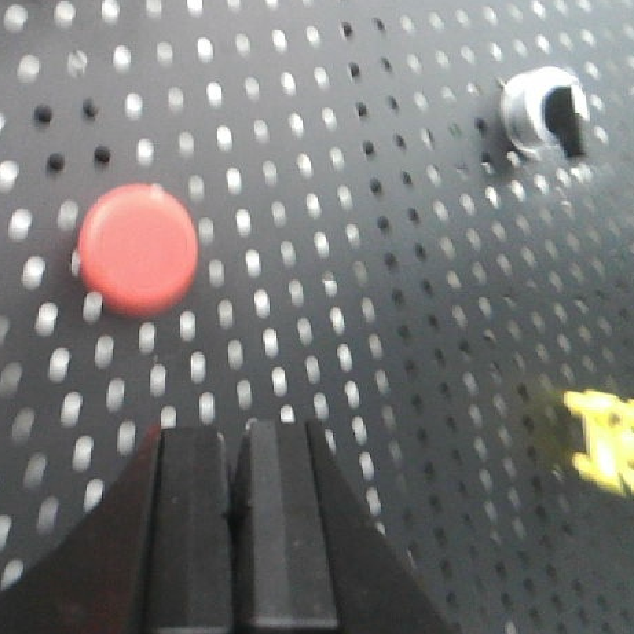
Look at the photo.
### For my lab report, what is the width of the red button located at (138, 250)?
4.1 cm

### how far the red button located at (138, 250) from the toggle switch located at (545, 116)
20.4 cm

